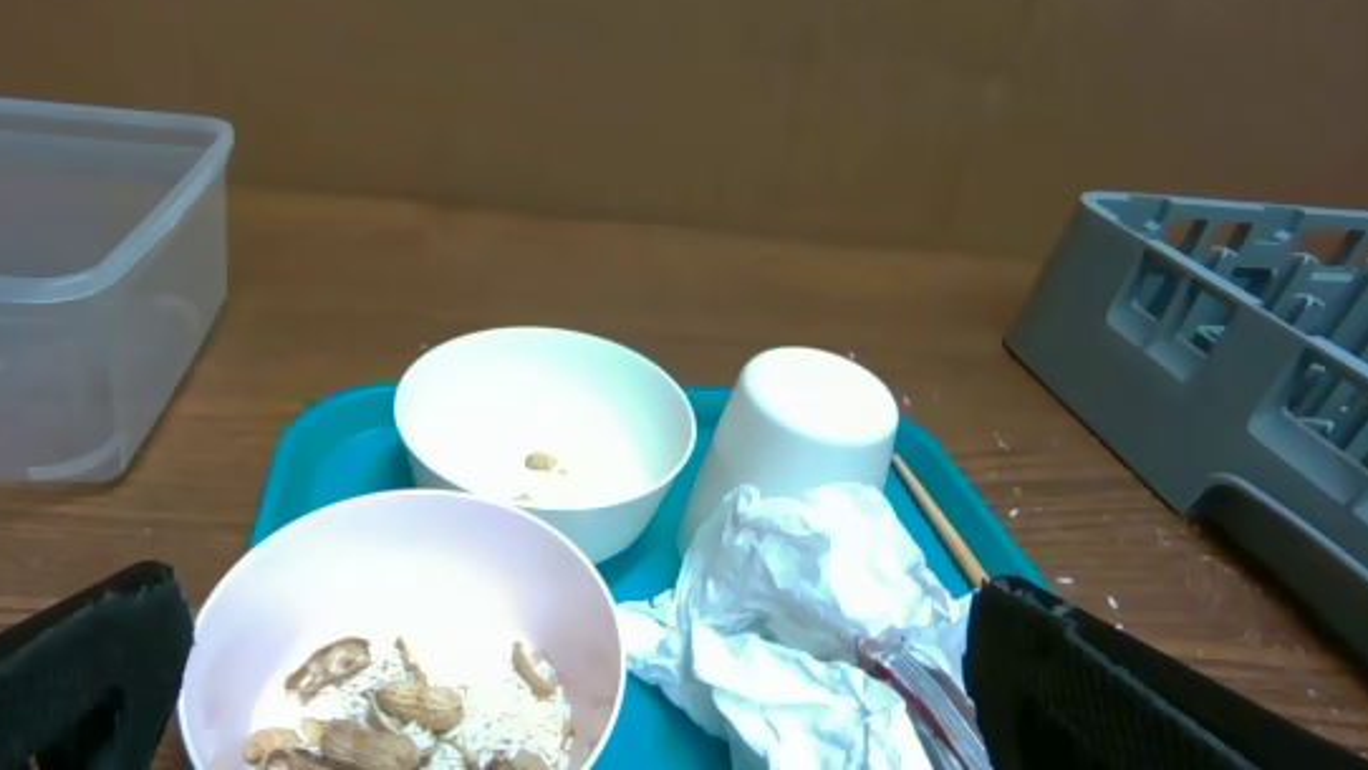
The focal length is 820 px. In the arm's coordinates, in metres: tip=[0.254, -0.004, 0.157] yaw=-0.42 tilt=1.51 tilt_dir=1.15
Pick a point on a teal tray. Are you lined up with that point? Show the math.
Teal tray: at (339, 453)
Going straight down, the gripper lands: below the picture
Gap right in the picture ≈ -0.085 m
Gap up in the picture ≈ 0.214 m
Picture right, in the arm's axes = (cos(yaw), sin(yaw)) = (cos(-0.42), sin(-0.42)) = (0.913, -0.408)
Picture up, in the arm's axes = (-sin(yaw), cos(yaw)) = (0.408, 0.913)
Move = gap right × picture right + gap up × picture up = -0.085 × (0.913, -0.408) + 0.214 × (0.408, 0.913) = (0.010, 0.230) m
New position = tip + move = (0.254, -0.004) + (0.010, 0.230) = (0.264, 0.226) m
Length of the move = √(0.010² + 0.230²) = 0.230 m
Lined up (within 0.02 m)? 0.230 ≥ 0.02, so no
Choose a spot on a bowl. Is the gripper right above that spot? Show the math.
Bowl: at (546, 420)
Going straight down, the gripper lands: below the picture
Gap right in the picture ≈ 0.003 m
Gap up in the picture ≈ 0.231 m
Picture right, in the arm's axes = (cos(yaw), sin(yaw)) = (cos(-0.42), sin(-0.42)) = (0.913, -0.408)
Picture up, in the arm's axes = (-sin(yaw), cos(yaw)) = (0.408, 0.913)
Move = gap right × picture right + gap up × picture up = 0.003 × (0.913, -0.408) + 0.231 × (0.408, 0.913) = (0.097, 0.210) m
New position = tip + move = (0.254, -0.004) + (0.097, 0.210) = (0.351, 0.206) m
Length of the move = √(0.097² + 0.210²) = 0.231 m
Lined up (within 0.02 m)? 0.231 ≥ 0.02, so no
